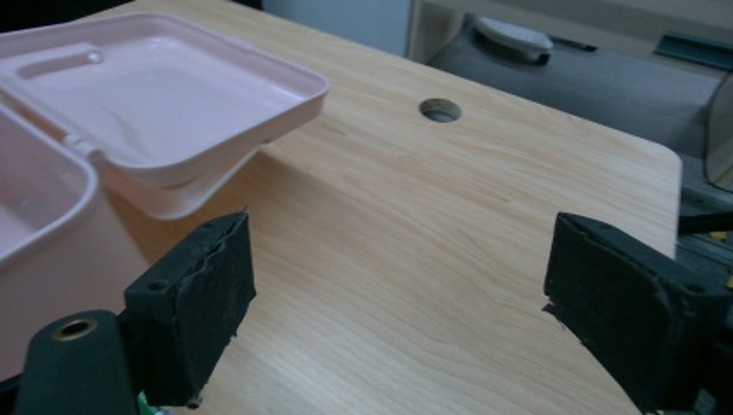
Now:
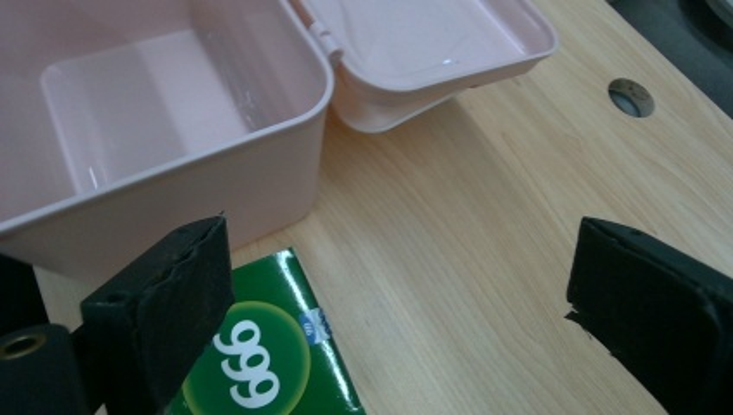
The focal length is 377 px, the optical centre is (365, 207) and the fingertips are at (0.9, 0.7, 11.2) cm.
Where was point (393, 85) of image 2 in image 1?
[171, 160]
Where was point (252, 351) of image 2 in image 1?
out of view
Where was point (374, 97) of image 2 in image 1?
[160, 179]
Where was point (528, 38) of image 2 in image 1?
[303, 88]
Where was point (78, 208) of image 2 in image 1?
out of view
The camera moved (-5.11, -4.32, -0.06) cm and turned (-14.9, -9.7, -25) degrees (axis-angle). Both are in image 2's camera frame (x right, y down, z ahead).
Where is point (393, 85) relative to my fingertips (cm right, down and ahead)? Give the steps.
In image 1: (171, 160)
Lens distortion: small
With the camera's turn undone = (171, 160) rotated by (14.9, 9.7, 25) degrees = (290, -5)
Parallax in x = 290 − 393 = -103 px
Pixels from centre = 290 − 365 = -75 px
Depth = (focal length × move right − pixels from centre × move ahead) / parallax = (377 × (-5.11) − (-75) × (-0.06)) / (-103) = (-1926.47 − 4.5) / (-103) = -1930.97 / (-103) = 18.7 cm
Right of the camera = (x − centre x) × depth / focal length = (393 − 365) × 18.7 / 377 = 1.4 cm
Down from the camera = (y − centre y) × depth / focal length = (85 − 207) × 18.7 / 377 = -6.1 cm
From the fingertips = (right, down, depth) − fingertips = (1.4, -6.1, 18.7) − (0.9, 0.7, 11.2) = (0.5, -6.8, 7.5) cm
Would closing now pinch that exact spot? no
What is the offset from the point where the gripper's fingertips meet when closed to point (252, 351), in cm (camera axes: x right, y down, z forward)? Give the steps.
In image 1: out of view, so can't triangulate
Estimated depth ≈ 16.4 cm
Right of the camera = (x − centre x) × depth / focal length = (252 − 365) × 16.4 / 377 = -4.9 cm
Down from the camera = (y − centre y) × depth / focal length = (351 − 207) × 16.4 / 377 = 6.3 cm
From the fingertips = (right, down, depth) − fingertips = (-4.9, 6.3, 16.4) − (0.9, 0.7, 11.2) = (-5.8, 5.6, 5.2) cm
Would closing now pinch that exact spot? no
